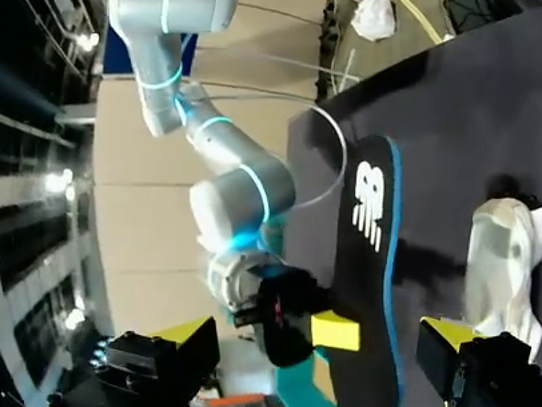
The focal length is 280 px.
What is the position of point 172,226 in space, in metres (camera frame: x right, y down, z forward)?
(-0.811, 0.177, 2.220)

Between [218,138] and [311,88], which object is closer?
[218,138]

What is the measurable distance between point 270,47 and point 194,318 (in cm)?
249.0

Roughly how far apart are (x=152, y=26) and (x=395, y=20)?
182.1 centimetres

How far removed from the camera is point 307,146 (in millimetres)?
935

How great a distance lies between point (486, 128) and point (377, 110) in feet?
0.962

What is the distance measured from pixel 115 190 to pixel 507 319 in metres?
2.336

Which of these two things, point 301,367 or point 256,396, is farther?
point 256,396

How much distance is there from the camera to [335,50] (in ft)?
7.299

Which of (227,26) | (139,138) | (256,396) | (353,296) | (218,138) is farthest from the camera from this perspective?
(256,396)

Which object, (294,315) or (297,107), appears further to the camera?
(297,107)

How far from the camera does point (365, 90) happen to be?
0.639 metres

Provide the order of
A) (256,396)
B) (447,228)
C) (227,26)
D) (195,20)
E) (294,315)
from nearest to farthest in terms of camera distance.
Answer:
(294,315) < (195,20) < (227,26) < (447,228) < (256,396)

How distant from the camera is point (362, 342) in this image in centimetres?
18.1

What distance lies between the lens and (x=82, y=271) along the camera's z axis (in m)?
5.494

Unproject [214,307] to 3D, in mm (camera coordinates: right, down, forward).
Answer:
(-553, 951, 2471)

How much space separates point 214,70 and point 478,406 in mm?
2344

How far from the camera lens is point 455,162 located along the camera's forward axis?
393 mm

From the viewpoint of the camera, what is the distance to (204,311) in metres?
2.448

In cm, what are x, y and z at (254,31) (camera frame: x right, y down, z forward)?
(-19.9, -145.1, 207.8)

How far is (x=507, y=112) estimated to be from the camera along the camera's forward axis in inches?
11.52

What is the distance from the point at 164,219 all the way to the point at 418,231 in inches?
81.18

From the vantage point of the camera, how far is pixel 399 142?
526mm
